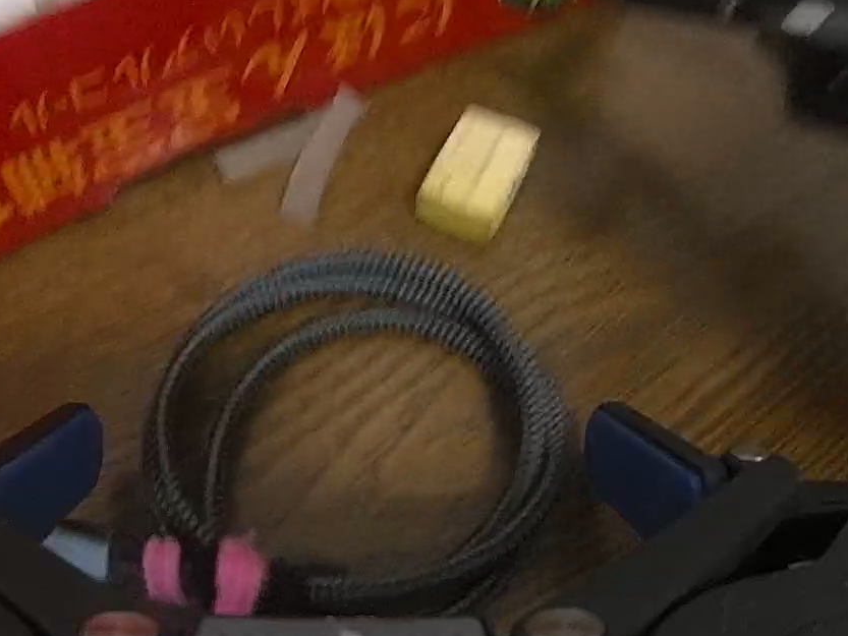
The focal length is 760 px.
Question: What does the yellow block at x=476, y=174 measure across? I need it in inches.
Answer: 0.9

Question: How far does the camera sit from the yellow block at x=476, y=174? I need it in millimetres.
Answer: 192

